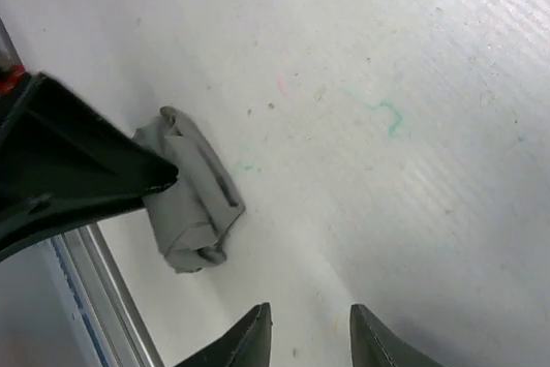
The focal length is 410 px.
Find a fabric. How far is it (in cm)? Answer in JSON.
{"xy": [193, 214], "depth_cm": 21.2}
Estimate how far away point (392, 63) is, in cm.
15.4
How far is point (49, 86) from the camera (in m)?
0.182
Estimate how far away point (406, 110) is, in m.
0.152
